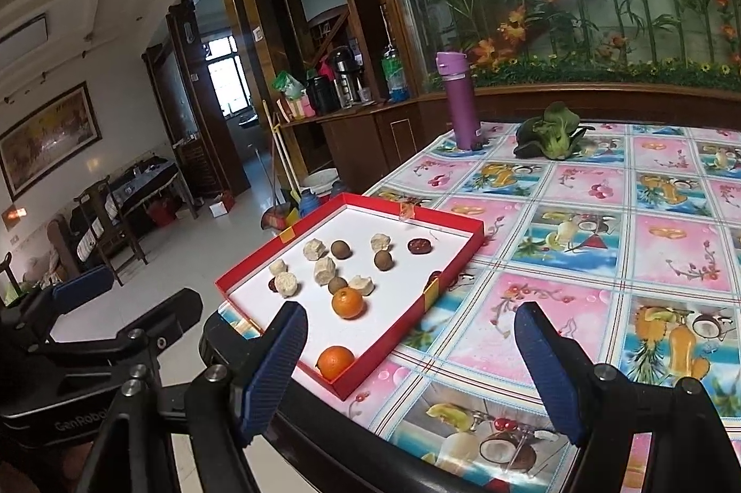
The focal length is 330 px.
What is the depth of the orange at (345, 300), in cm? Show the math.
Real size ≈ 3.2 cm
Endpoints: (336, 291), (359, 314)
Size in the image = √((359 - 336)² + (314 - 291)²) = 33 px
Depth = focal length × real size / size in the image = 330 × 3.2 / 33 = 32.0 cm
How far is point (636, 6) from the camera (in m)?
0.920
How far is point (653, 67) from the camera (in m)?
0.997
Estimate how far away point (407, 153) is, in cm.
175.6
